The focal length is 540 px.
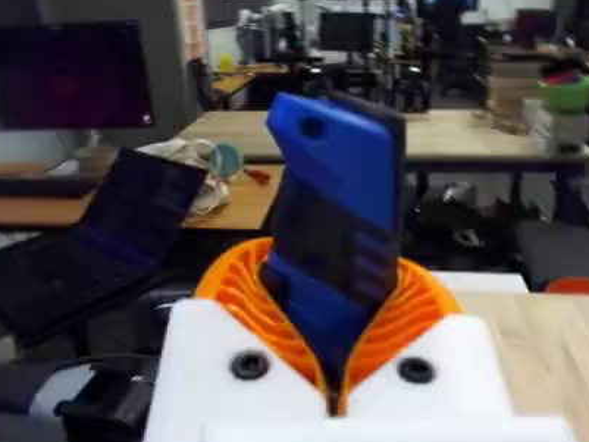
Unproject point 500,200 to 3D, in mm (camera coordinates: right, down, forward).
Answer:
(1007, -101, 2584)

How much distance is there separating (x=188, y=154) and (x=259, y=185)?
0.783 ft

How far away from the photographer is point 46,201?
5.369 ft

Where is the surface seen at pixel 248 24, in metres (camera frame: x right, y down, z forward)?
(-0.389, -1.699, 4.639)

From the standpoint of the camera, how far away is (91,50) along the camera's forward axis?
1700 mm

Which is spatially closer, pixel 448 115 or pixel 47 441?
pixel 47 441

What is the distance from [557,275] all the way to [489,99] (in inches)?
46.40

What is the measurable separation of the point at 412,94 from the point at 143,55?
65.20 inches

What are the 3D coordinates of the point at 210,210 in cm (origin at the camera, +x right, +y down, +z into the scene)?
(-22.6, -2.8, 147.3)

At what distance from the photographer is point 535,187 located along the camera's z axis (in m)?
3.154

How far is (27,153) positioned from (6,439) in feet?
8.052

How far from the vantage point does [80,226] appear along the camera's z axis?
110.7cm

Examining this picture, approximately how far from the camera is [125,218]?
1.046 meters

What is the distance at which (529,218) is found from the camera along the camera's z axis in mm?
2379

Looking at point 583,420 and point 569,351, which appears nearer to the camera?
point 583,420

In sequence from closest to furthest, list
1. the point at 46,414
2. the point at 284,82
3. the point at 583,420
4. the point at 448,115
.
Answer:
the point at 46,414 → the point at 583,420 → the point at 448,115 → the point at 284,82

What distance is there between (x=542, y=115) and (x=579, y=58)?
10.083 ft

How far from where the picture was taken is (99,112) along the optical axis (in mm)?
1807

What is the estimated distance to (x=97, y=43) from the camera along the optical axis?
1.685 meters

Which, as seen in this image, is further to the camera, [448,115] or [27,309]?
[448,115]

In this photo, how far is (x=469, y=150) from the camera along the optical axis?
2.063m

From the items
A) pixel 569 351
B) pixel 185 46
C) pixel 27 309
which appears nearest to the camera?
pixel 569 351

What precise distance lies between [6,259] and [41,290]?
0.166 meters
